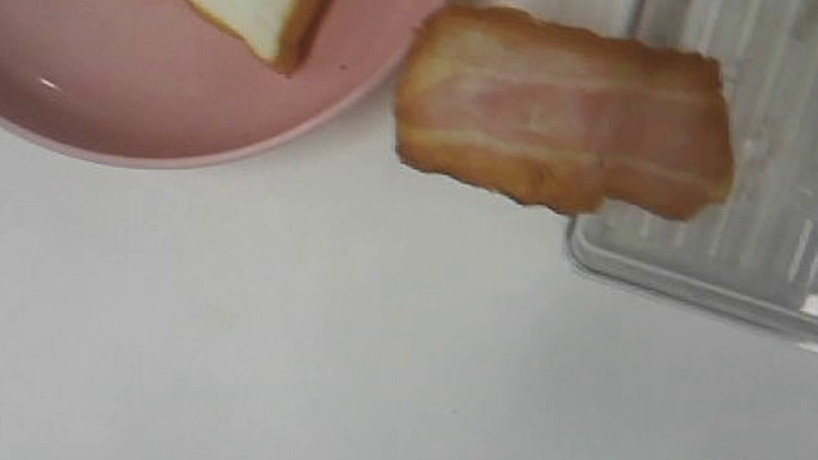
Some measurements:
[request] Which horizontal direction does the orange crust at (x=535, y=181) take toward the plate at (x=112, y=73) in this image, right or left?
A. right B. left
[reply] B
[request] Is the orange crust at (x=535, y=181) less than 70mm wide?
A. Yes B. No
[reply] A
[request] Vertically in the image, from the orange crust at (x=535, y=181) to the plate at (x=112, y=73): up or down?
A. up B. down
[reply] A
